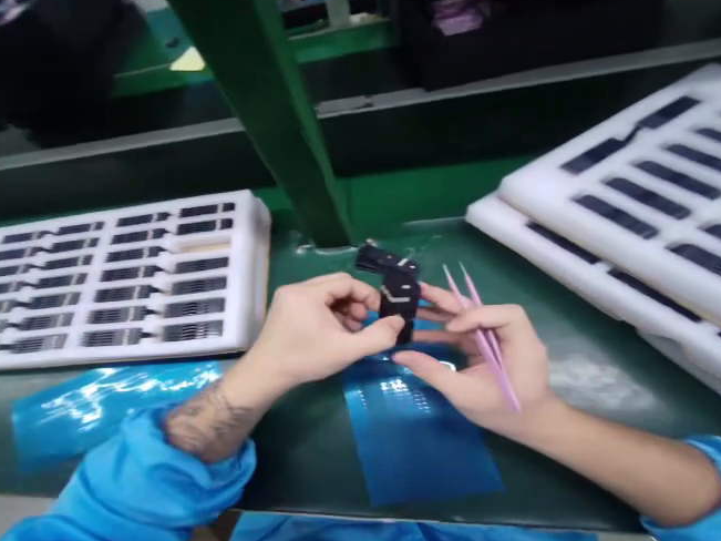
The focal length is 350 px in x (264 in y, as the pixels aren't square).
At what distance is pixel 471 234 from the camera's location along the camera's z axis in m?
0.416

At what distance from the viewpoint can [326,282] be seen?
24.9 cm

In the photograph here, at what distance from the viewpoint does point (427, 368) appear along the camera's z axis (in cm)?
23.3

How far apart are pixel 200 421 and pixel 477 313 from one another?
215 mm

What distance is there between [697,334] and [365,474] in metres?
0.306

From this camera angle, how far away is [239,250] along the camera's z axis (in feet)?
1.249

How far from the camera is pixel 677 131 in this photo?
347 mm

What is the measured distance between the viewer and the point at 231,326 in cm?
32.7

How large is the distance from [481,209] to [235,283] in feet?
0.883

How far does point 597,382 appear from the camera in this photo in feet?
1.035

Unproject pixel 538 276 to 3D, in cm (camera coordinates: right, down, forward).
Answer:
(18.9, 1.0, 38.9)

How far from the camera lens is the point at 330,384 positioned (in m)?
0.342

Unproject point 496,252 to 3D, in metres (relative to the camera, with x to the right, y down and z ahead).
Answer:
(0.149, -0.025, 0.403)

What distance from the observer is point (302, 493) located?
0.293m

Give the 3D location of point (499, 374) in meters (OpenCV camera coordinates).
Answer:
(0.088, 0.088, 0.221)
